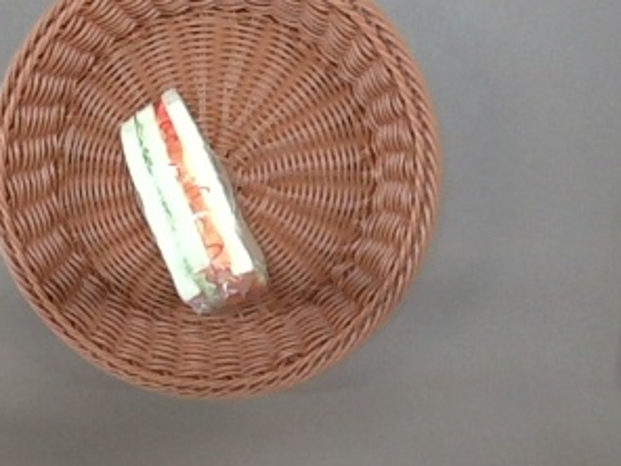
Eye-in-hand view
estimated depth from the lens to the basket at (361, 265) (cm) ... 57.0
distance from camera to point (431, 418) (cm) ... 62.3
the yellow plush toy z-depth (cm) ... Not visible
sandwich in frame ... Yes
